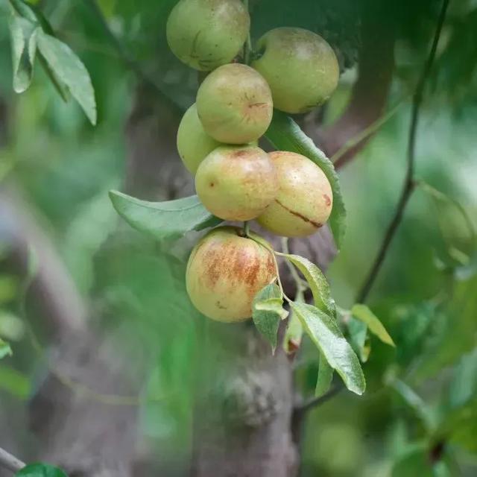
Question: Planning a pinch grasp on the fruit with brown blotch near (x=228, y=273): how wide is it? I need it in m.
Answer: 0.030 m.

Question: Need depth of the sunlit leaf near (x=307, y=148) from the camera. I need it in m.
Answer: 0.418 m.

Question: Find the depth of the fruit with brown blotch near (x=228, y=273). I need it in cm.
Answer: 38.8 cm.

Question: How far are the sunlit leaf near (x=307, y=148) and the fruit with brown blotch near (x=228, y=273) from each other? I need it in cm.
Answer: 5.7 cm.

